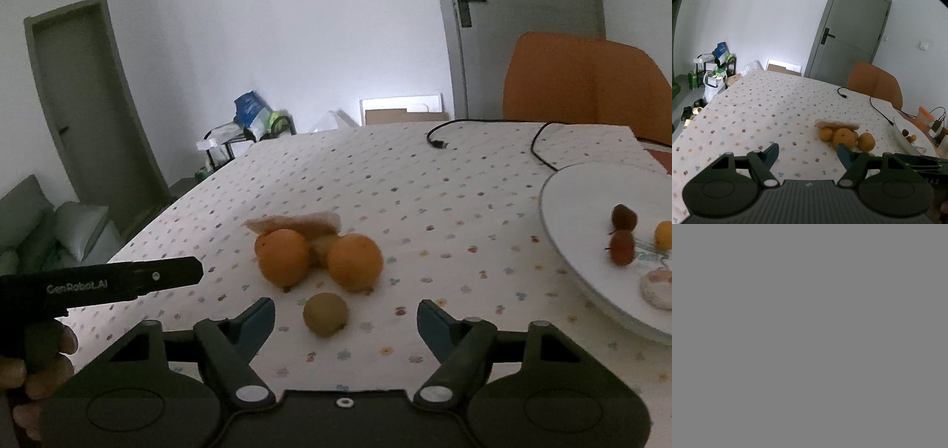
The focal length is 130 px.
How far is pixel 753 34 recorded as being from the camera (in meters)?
1.30

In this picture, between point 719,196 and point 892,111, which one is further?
point 892,111

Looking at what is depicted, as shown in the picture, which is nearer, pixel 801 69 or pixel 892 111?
pixel 892 111

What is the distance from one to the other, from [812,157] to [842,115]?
17.7 centimetres

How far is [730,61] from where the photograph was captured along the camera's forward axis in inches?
52.69

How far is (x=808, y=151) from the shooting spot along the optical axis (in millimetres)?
202

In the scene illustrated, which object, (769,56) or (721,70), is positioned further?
(769,56)

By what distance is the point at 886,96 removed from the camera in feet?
2.54

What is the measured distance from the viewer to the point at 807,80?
1.622ft

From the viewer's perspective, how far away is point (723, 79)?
122.5 cm

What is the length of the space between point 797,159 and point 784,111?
0.410 feet

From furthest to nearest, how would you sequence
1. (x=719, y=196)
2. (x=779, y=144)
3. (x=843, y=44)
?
(x=843, y=44)
(x=779, y=144)
(x=719, y=196)

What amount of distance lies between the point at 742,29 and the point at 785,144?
1.78 meters

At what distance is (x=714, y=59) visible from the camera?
1.26 m

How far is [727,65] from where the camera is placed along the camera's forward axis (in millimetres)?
1316

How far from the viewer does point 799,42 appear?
4.710 feet

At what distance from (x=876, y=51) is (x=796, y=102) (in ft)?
5.77

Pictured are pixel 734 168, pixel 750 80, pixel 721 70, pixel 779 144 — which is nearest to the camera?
pixel 734 168

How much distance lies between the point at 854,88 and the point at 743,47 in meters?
1.54

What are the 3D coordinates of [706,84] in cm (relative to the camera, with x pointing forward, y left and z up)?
(116.9, 125.5, 37.9)

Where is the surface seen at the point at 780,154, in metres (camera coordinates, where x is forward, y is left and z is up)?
(0.179, 0.043, -0.058)

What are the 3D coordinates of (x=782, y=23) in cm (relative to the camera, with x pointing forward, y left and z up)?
(127.5, 33.8, 114.5)

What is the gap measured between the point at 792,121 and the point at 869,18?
1.87 metres
